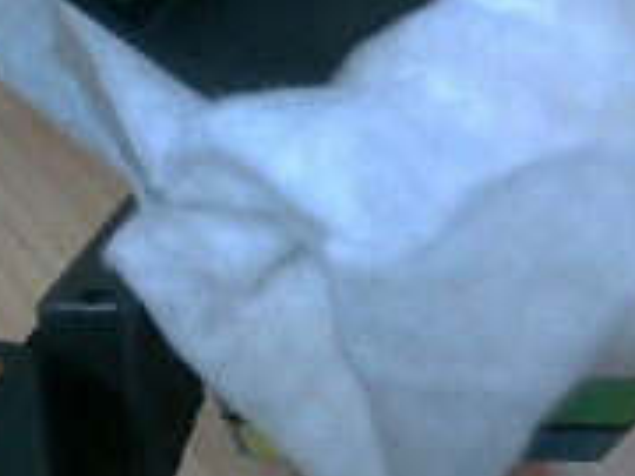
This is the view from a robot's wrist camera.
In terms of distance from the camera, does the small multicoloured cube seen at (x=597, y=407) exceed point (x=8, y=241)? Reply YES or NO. NO
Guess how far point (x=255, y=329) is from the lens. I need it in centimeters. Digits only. 6.6
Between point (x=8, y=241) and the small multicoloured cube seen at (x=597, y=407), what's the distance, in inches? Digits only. 4.8
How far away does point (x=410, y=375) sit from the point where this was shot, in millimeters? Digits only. 59
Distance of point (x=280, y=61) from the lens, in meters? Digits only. 0.064
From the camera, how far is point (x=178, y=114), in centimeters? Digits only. 6.5
